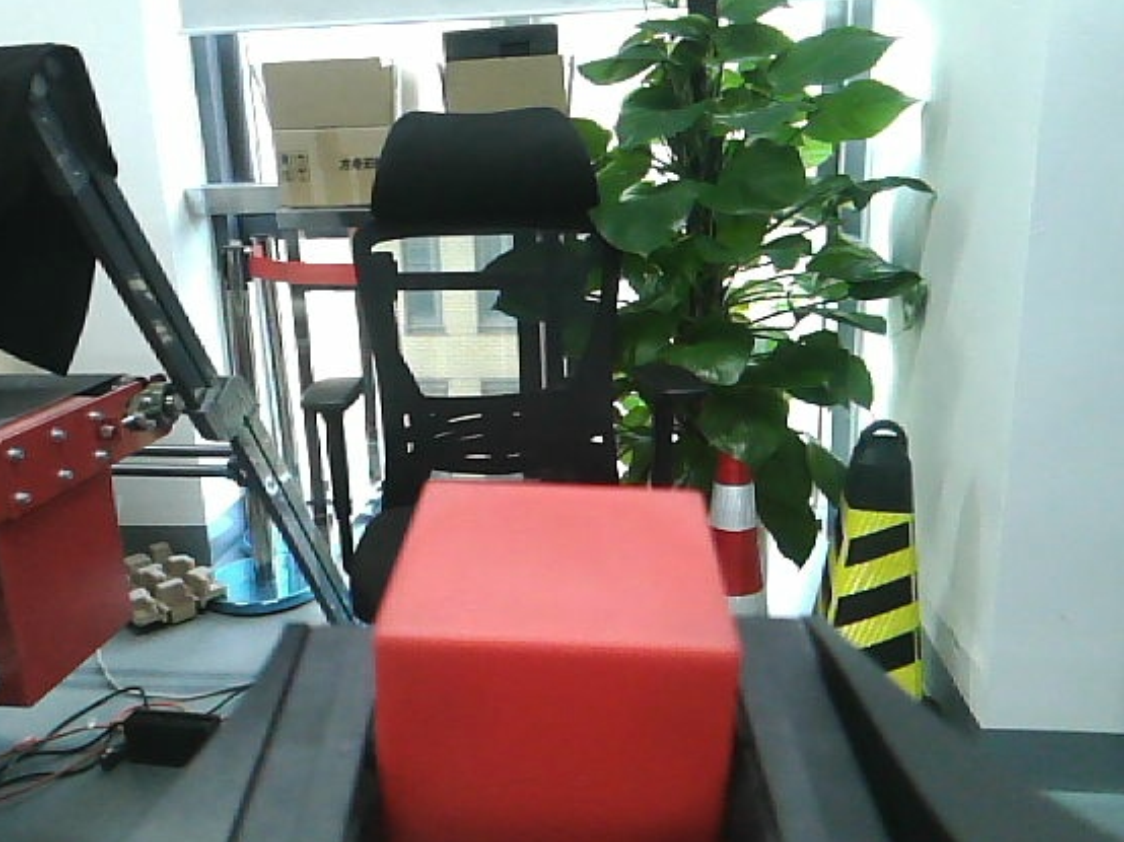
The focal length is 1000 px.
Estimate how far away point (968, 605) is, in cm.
175.9
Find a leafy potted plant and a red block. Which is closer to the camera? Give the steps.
Leafy potted plant: pixel (725, 203), depth ≈ 185.2 cm
Red block: pixel (556, 648), depth ≈ 8.4 cm
Compare the depths: 8.4 < 185.2
Answer: red block
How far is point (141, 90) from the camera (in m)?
2.408
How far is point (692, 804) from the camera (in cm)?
8.7
